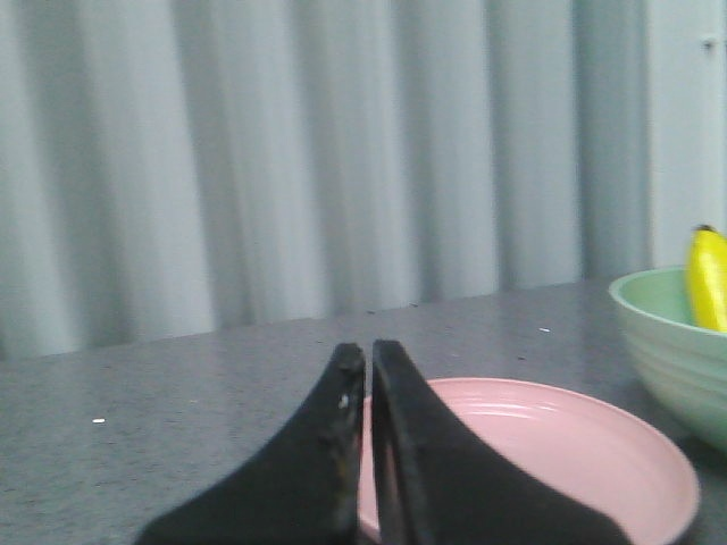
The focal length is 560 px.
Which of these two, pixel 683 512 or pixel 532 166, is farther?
pixel 532 166

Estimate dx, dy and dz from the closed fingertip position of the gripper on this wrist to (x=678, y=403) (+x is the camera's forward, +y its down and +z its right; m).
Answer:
(0.203, 0.054, 0.178)

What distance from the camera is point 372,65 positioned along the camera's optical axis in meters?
0.695

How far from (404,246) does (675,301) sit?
37.7 centimetres

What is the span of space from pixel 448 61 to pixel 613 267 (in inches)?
15.56

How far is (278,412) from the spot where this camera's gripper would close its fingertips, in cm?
35.2

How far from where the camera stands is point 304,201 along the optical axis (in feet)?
2.304

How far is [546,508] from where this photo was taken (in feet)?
0.185

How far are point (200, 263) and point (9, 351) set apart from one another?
22.2cm

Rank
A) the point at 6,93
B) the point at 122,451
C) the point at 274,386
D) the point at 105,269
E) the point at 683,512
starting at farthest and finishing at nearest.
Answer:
the point at 105,269, the point at 6,93, the point at 274,386, the point at 122,451, the point at 683,512

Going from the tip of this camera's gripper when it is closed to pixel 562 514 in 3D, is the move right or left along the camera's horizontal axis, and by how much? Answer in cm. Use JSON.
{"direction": "right", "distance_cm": 2.0}

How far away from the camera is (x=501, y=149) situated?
2.537 ft

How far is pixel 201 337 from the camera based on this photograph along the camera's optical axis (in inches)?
25.61

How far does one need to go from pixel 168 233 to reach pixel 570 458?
0.492 meters

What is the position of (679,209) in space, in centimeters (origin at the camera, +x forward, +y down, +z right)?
(85.0, -6.1, 47.4)

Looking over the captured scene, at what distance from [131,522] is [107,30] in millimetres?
497

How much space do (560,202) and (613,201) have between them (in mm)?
82

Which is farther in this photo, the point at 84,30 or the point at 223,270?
the point at 223,270

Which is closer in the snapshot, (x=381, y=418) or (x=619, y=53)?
(x=381, y=418)

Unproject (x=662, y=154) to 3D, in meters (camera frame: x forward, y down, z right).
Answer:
(0.825, -0.139, 0.436)

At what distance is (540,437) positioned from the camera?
1.232 feet

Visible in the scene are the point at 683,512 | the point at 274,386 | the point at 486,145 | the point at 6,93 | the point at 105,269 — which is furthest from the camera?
the point at 486,145

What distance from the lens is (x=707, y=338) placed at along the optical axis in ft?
0.975

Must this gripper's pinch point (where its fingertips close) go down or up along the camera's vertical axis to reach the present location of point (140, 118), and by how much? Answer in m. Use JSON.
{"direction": "up", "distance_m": 0.178}

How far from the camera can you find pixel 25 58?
58.4 centimetres

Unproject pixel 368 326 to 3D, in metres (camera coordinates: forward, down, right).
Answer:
(0.669, 0.092, 0.005)

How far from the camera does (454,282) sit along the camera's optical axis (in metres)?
0.788
